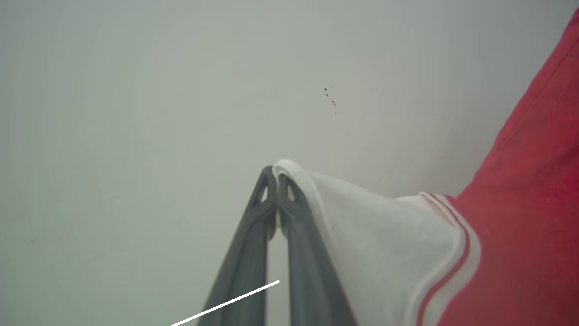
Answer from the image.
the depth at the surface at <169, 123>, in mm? around 374 millimeters
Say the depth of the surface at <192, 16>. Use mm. around 361 millimeters
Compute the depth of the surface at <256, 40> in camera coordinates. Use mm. around 387 millimeters
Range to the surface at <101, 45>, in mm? around 342 millimeters
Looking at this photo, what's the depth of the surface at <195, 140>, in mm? around 385 millimeters
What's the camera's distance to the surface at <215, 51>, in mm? around 376 millimeters
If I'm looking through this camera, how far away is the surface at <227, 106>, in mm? around 395 millimeters
